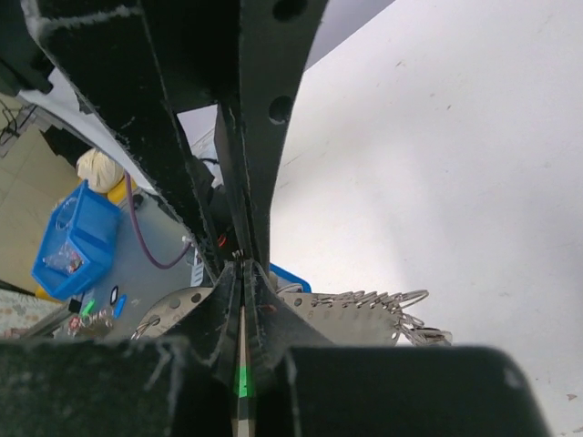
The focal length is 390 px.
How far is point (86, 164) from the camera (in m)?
2.334
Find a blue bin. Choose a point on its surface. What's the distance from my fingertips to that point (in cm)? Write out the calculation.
Where the fingertips would meet: pixel (244, 269), depth ≈ 14.9 cm
Blue bin: pixel (81, 229), depth ≈ 84.9 cm
Forward = object depth − fingertip depth = 84.9 − 14.9 = 70.0 cm
Right of the fingertips ≈ -35.8 cm
Down from the fingertips ≈ -0.1 cm
Straight-line distance = √(forward² + right² + down²) = √(70.0² + (-35.8)² + (-0.1)²) = 78.6 cm
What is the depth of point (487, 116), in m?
0.395
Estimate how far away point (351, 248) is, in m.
0.431
